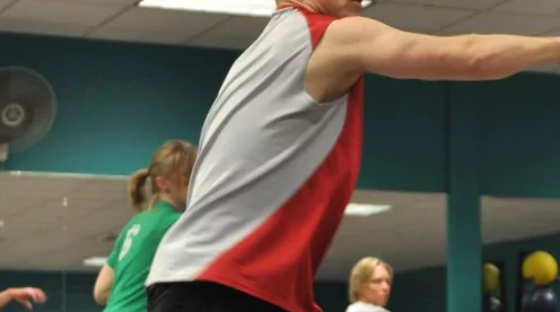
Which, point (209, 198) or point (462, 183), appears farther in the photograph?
point (462, 183)

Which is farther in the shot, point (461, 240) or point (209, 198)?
point (461, 240)

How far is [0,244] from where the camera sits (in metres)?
14.5

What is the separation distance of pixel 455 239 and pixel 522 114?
1.00 metres

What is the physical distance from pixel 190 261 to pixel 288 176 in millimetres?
235

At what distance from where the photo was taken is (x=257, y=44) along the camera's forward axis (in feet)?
14.3

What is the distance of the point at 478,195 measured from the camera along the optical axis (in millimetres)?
15188

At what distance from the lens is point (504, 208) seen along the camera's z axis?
50.9 ft

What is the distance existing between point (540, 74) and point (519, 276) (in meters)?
1.34

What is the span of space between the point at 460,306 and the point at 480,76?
11.0 metres

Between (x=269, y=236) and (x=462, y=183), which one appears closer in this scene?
(x=269, y=236)

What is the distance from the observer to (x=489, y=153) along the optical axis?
50.2ft

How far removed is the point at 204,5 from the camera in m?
12.9

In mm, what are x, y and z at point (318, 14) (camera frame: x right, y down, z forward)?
(74, -267, 4425)

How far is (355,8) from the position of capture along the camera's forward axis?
4.55 metres

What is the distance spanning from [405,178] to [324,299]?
3299 millimetres

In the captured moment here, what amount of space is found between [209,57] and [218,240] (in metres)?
10.1

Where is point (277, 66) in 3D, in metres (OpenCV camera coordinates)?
(-0.01, -0.16, 4.26)

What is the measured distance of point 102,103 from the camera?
45.6 feet

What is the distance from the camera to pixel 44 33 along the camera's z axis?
45.1 feet

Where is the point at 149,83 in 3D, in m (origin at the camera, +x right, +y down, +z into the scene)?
(-0.78, -0.44, 14.09)
